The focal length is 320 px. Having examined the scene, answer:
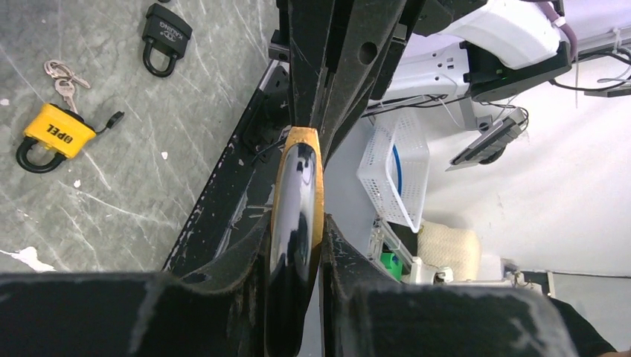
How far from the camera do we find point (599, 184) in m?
1.270

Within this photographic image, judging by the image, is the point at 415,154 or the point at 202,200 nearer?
the point at 202,200

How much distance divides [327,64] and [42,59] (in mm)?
345

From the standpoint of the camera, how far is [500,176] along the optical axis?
4.514ft

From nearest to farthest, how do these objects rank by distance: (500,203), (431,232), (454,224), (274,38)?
(274,38)
(500,203)
(431,232)
(454,224)

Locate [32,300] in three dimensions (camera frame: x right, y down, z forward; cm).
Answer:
(-2.9, 1.2, 3.3)

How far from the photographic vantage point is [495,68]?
417mm

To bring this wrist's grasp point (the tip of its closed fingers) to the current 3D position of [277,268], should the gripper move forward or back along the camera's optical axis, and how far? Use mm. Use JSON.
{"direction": "back", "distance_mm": 50}

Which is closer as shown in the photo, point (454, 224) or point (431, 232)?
point (431, 232)

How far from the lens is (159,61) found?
433mm

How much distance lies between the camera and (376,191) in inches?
33.70

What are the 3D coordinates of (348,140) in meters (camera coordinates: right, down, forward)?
(0.088, -0.103, 0.836)

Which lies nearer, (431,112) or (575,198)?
(431,112)

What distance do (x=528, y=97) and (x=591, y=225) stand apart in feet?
3.446

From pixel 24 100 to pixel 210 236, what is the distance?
259 mm

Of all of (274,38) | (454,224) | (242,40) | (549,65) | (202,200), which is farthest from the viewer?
(454,224)

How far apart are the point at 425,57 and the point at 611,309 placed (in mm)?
2582

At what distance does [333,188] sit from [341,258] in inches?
26.11

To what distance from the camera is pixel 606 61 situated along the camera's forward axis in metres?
0.637

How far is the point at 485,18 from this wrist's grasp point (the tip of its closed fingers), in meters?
0.284

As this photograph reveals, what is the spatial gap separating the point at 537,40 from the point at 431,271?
0.842m

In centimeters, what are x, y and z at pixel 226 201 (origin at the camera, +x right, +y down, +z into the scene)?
(-13.6, 3.2, 49.5)

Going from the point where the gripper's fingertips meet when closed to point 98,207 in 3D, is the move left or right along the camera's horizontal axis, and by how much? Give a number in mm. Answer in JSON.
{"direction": "left", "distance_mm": 234}

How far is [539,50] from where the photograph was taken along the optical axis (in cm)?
35.2

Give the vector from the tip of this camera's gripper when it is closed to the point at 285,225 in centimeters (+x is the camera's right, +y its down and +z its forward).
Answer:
(-0.3, -0.3, -4.5)

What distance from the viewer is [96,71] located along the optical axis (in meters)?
0.367

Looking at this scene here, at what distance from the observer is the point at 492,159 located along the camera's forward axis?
0.981m
